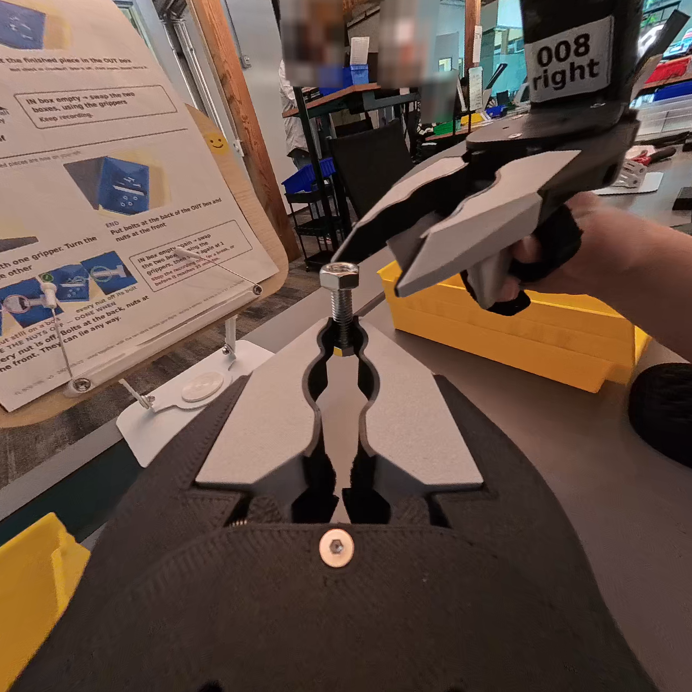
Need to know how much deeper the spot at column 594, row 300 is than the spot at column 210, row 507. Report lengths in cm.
My estimate is 35.0cm.
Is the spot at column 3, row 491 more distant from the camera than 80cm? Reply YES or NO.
NO
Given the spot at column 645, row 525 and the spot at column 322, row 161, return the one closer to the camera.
The spot at column 645, row 525 is in front.
